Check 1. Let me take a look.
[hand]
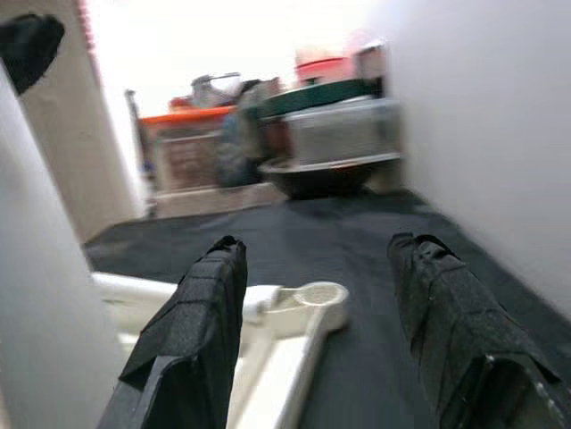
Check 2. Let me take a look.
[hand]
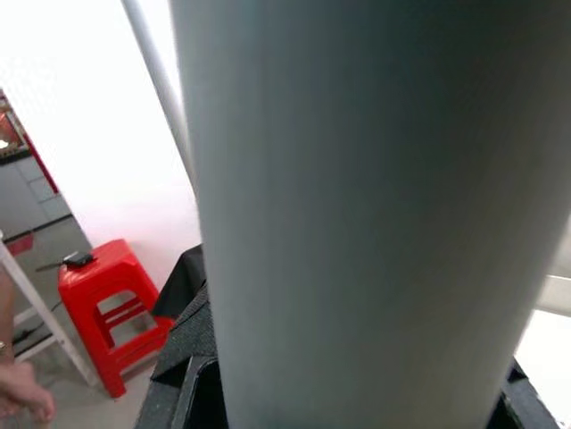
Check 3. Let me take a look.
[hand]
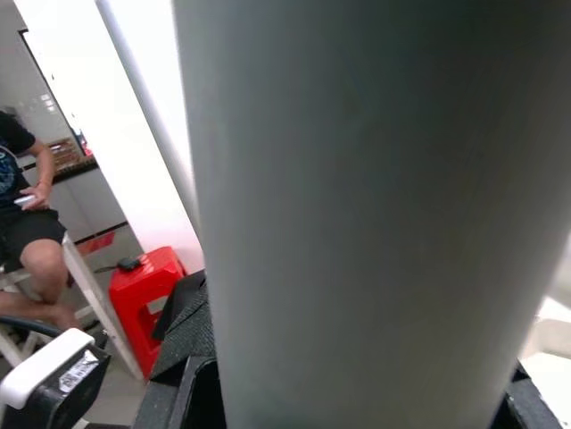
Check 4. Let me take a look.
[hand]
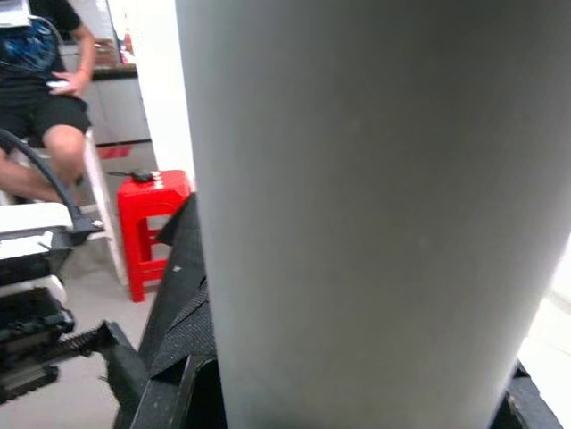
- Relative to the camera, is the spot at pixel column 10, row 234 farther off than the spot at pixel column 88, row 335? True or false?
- False.
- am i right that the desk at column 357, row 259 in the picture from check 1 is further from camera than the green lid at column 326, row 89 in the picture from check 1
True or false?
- False.
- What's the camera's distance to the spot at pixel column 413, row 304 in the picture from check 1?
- 8.7 cm from the camera.
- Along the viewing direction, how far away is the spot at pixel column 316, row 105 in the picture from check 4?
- Its depth is about 3.8 cm.
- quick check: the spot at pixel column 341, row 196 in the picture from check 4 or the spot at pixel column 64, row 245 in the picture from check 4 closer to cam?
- The spot at pixel column 341, row 196 in the picture from check 4 is closer.
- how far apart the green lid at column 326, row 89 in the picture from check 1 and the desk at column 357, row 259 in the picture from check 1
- 46.3 cm or so.
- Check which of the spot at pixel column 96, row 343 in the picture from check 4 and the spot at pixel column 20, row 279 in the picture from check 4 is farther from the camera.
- It's the spot at pixel column 96, row 343 in the picture from check 4.
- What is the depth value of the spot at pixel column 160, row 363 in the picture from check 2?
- About 6.5 cm from the camera.
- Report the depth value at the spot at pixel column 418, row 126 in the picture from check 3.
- It's 3.9 cm away.
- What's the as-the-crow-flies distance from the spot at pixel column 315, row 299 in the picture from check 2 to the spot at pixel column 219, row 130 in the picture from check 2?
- About 2.6 cm.
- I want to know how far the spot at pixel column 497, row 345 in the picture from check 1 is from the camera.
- Looks like 6.1 cm.
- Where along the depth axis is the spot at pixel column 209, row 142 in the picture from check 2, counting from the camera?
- 4.9 cm, roughly.
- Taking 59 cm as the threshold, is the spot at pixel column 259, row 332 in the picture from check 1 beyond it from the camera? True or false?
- False.
